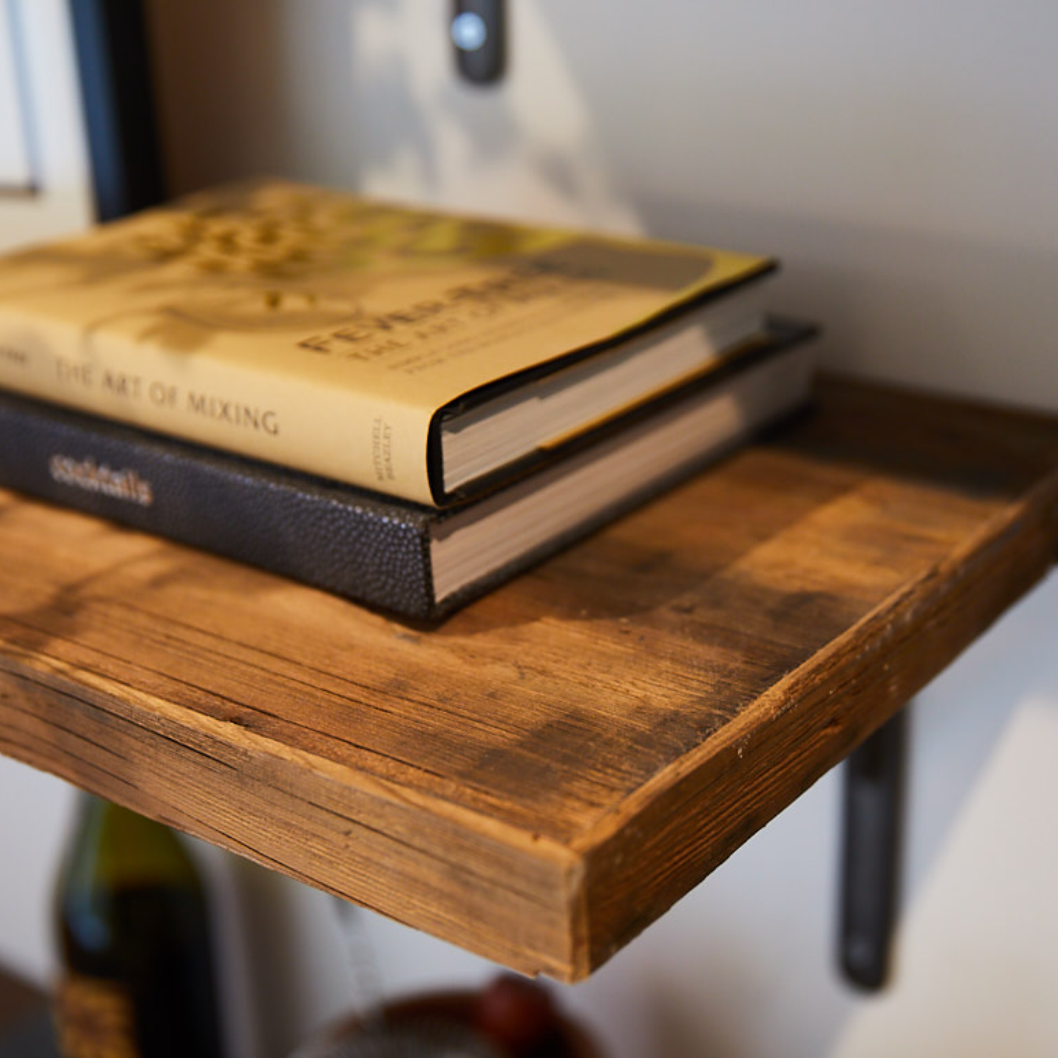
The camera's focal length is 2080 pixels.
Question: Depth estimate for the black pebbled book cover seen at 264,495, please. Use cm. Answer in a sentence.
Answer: The black pebbled book cover seen at 264,495 lies at roughly 60.4 centimeters from the camera.

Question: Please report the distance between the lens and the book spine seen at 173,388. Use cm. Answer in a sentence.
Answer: In camera coordinates, the book spine seen at 173,388 has a depth of 62.0 centimeters.

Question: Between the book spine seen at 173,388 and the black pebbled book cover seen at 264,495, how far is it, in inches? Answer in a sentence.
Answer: Going straight from the black pebbled book cover seen at 264,495 to the book spine seen at 173,388 covers 1.8 inches.

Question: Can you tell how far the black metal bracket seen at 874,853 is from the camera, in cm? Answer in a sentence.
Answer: The black metal bracket seen at 874,853 has a depth from the camera of 77.5 centimeters.

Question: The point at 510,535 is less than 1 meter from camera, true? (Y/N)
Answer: Y

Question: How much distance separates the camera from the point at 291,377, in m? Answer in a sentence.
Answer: The camera is separated from the point at 291,377 by 0.591 meters.

